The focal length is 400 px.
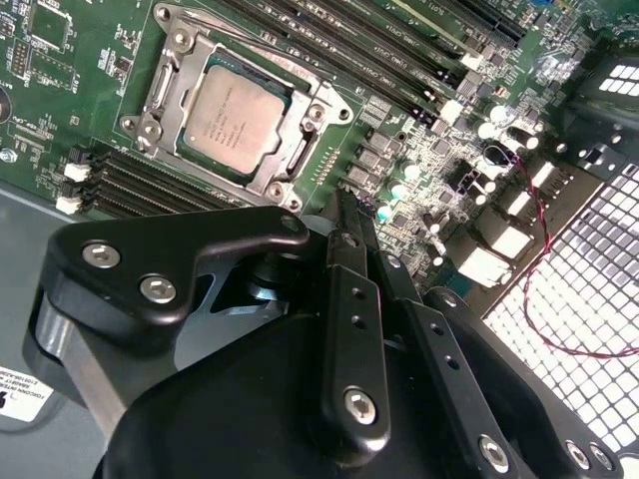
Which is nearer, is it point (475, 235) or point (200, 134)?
point (200, 134)

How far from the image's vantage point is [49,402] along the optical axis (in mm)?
139

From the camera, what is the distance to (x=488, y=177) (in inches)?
8.32

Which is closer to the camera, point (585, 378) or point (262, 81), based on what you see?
point (585, 378)

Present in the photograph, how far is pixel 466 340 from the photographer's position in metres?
0.104

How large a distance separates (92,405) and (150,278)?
23 mm

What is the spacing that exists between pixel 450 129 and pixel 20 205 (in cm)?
23.1

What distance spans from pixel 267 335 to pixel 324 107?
5.53 inches

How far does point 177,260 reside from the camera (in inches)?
3.13

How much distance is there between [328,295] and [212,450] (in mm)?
41

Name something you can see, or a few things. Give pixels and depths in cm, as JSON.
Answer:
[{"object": "cpu cover", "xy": [301, 126], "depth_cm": 19.8}]

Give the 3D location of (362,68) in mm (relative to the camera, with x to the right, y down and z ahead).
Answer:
(21, -80, 187)

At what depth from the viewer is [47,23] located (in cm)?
17.9

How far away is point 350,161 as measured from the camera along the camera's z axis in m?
0.210

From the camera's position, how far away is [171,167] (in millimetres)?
211

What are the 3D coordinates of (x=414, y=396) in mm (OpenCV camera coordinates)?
(19, 32, 79)

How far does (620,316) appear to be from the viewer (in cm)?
14.8

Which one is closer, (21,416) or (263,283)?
(263,283)
